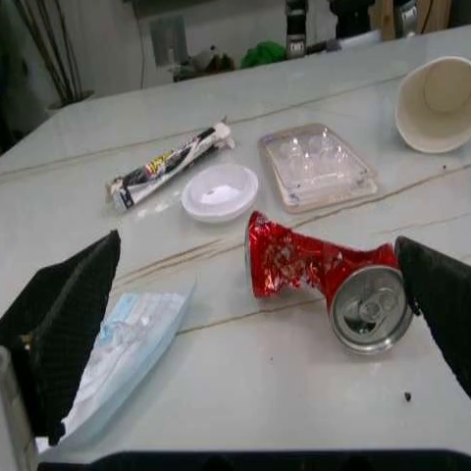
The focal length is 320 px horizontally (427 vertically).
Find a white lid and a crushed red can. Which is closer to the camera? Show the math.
White lid: pixel (220, 193), depth ≈ 41.2 cm
Crushed red can: pixel (361, 287), depth ≈ 20.7 cm
Depths: 20.7 < 41.2
Answer: crushed red can
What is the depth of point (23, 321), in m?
0.076
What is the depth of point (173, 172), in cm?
45.3
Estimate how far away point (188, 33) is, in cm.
238.7
